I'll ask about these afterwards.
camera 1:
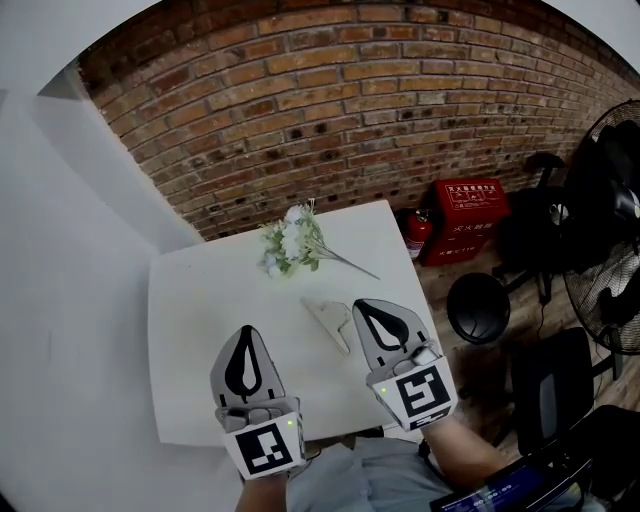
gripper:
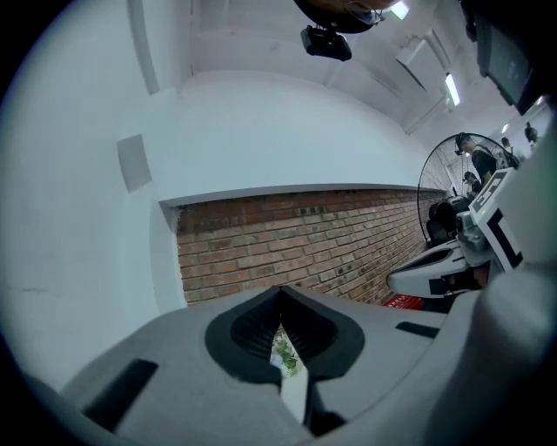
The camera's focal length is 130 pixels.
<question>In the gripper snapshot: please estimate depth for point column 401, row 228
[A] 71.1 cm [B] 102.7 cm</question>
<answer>B</answer>
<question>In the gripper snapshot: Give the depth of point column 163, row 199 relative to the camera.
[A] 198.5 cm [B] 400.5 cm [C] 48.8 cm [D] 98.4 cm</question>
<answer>C</answer>
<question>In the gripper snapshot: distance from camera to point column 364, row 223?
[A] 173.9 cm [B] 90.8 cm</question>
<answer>B</answer>
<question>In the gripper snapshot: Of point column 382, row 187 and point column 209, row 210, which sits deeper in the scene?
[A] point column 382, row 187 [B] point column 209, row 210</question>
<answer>A</answer>
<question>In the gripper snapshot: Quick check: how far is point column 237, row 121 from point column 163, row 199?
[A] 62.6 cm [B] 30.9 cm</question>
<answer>A</answer>
